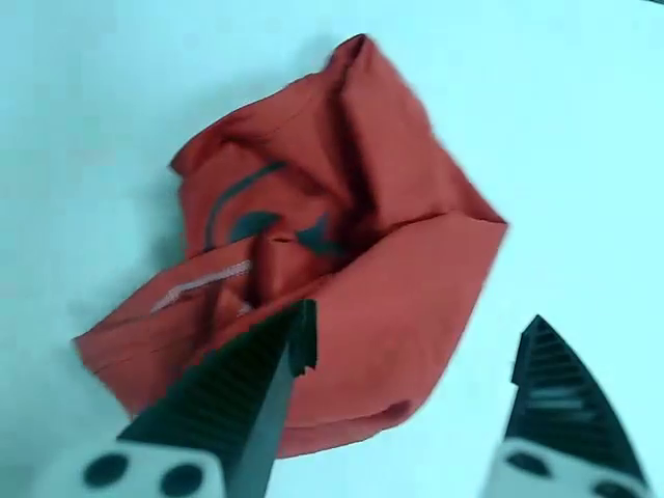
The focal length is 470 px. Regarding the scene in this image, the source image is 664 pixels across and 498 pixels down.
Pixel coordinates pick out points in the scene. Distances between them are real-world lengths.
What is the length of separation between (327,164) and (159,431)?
0.595 ft

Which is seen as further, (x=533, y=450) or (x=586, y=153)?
(x=586, y=153)

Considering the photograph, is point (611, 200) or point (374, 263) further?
point (611, 200)

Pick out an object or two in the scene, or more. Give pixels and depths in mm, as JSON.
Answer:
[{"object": "red shirt", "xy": [332, 239], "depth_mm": 251}]

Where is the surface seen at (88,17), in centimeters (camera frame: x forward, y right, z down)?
(27.4, -14.9, -13.6)

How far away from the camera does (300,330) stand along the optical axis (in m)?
0.12

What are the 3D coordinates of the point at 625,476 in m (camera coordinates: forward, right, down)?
(0.074, 0.044, 0.036)

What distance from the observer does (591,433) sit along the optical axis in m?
0.08

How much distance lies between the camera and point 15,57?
0.27 meters

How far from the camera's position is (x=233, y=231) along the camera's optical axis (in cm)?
24.5

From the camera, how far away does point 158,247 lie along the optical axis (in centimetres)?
26.8

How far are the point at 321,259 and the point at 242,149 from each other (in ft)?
0.24

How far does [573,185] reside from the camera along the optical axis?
29.7 centimetres

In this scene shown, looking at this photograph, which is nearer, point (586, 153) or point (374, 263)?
point (374, 263)

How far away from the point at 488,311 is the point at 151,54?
25.2cm

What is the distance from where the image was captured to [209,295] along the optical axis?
9.33 inches

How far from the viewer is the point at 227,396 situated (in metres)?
0.09

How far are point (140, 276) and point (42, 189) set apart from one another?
73 mm
